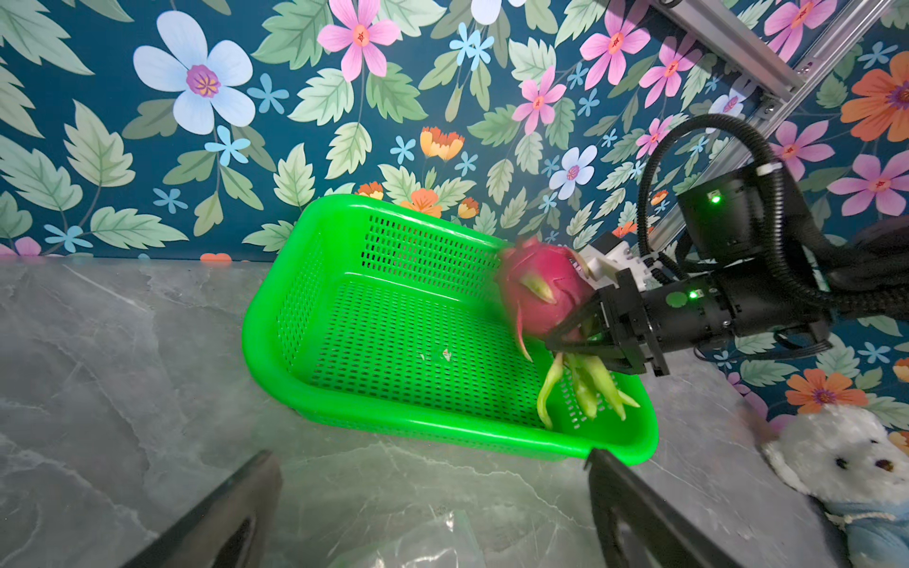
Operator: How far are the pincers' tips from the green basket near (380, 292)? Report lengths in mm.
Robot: Around 343 mm.
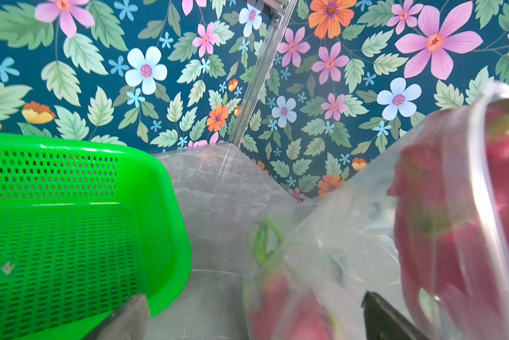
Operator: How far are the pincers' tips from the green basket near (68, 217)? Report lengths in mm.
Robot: Around 388 mm.
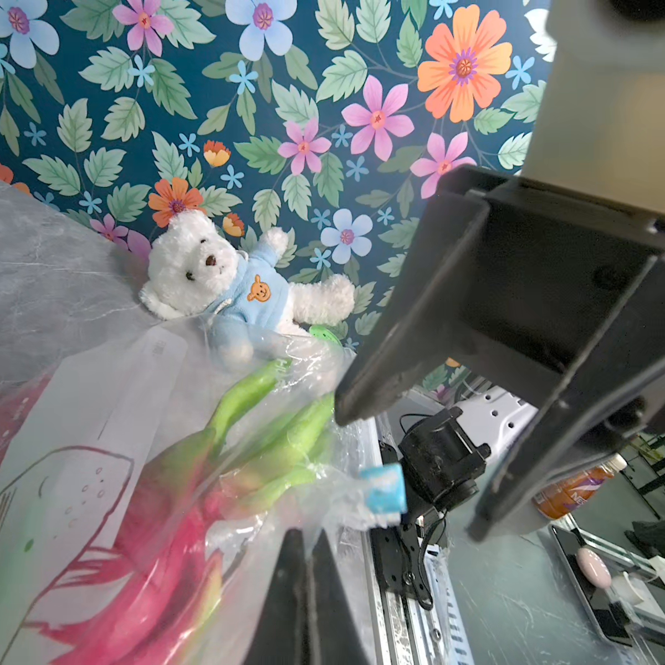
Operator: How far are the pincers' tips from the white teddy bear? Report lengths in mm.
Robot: Around 429 mm.
